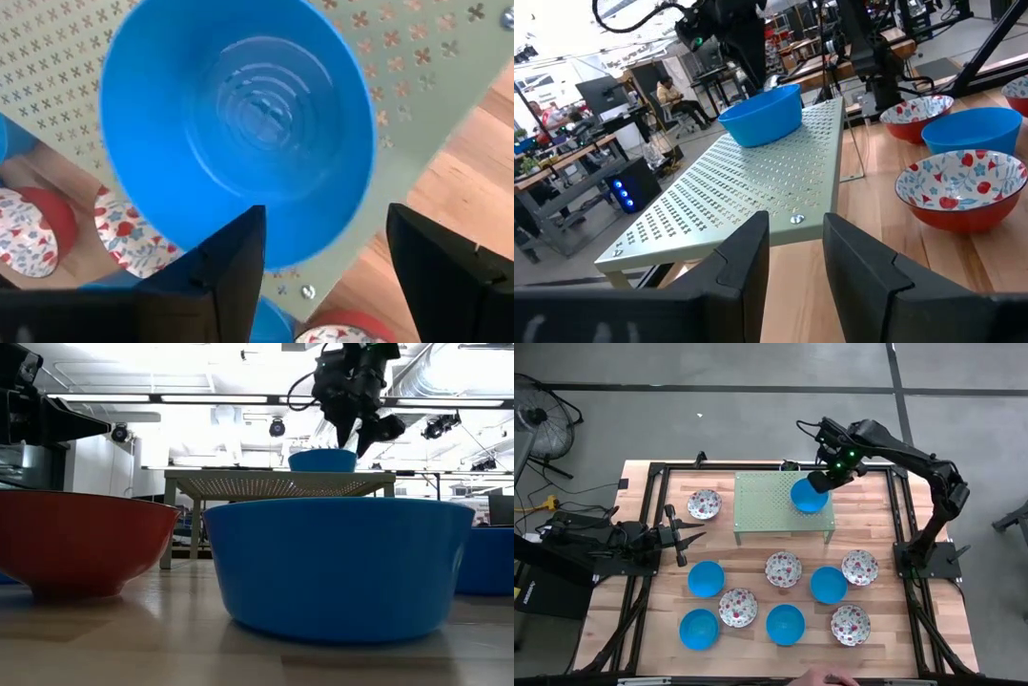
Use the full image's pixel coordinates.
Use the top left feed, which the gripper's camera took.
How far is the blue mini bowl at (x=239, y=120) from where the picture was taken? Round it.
17cm
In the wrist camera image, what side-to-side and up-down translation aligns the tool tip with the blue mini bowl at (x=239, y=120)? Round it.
Left by 4cm, up by 2cm
